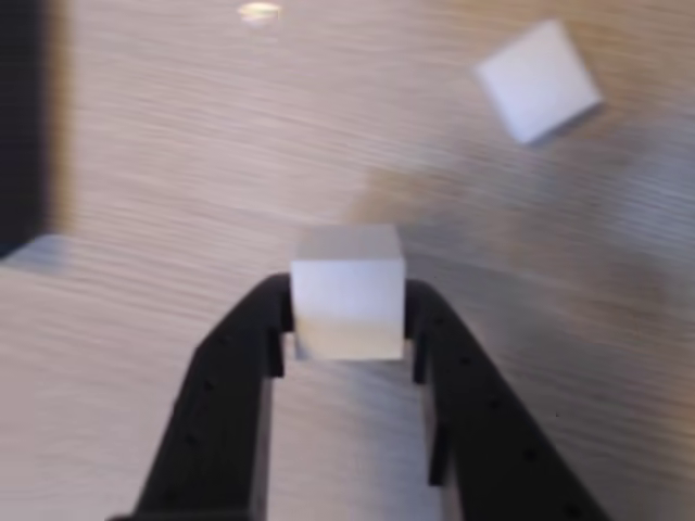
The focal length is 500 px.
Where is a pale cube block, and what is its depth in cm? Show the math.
Position in the image: (348, 290)
Opposite edges: (291, 292), (404, 292)
Apparent size = 404 - 291 = 113 px
Actual size ≈ 2.7 cm
Depth = focal length · actual size / apparent size = 500 · 2.7 / 113 = 11.9 cm
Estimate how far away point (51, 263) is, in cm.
20.6
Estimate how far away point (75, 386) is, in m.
0.212
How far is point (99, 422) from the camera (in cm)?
21.3
